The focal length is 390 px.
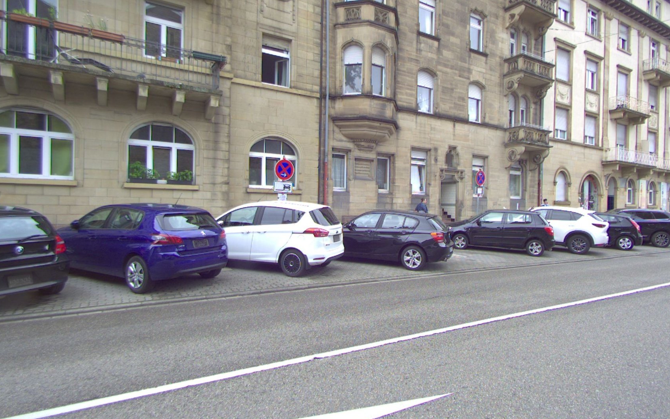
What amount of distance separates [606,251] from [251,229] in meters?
13.4

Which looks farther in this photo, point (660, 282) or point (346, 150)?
point (346, 150)

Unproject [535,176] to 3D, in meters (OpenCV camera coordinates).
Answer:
(11.98, -1.92, 23.17)

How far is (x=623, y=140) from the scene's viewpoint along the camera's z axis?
29004 millimetres

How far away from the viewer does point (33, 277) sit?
5667mm

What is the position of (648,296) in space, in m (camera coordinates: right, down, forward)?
(5.58, 1.48, 6.91)

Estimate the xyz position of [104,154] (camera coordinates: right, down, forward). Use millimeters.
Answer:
(-6745, -1554, 11369)

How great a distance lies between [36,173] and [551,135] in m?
25.3

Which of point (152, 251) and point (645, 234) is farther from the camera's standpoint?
point (645, 234)

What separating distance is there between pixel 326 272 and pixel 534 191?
62.3ft

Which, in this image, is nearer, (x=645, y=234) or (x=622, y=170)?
(x=645, y=234)

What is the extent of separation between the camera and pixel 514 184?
75.9ft

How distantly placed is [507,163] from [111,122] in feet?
62.0

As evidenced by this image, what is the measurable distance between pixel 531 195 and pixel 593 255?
10079 millimetres

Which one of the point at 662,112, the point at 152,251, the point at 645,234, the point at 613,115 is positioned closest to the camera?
the point at 152,251

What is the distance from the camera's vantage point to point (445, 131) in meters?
19.2

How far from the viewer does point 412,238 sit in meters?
9.74

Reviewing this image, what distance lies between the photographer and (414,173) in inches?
758

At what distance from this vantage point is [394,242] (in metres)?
9.92

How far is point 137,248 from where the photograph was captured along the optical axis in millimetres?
6590

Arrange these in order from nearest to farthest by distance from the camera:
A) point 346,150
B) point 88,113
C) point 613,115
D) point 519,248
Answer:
point 88,113, point 519,248, point 346,150, point 613,115

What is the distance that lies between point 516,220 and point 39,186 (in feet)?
51.2

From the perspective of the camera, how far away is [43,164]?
35.5 ft
